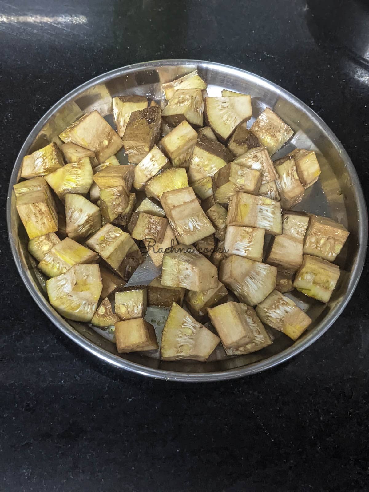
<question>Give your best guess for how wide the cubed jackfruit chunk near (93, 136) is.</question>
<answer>around 2.9 cm</answer>
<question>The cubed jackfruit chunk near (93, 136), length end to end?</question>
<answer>around 4.6 cm</answer>
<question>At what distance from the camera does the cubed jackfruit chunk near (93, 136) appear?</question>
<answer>around 35.8 cm</answer>
